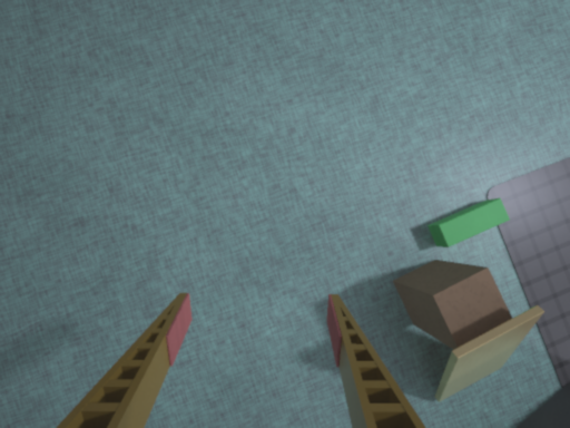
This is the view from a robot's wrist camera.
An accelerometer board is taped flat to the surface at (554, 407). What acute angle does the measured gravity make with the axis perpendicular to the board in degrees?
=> About 90°.
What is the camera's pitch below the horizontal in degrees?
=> About 85°.
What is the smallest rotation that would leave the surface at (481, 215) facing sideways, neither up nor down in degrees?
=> About 90°.
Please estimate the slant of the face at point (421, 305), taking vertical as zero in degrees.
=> About 0°.
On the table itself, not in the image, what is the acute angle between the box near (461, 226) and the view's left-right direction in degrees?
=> About 23°.
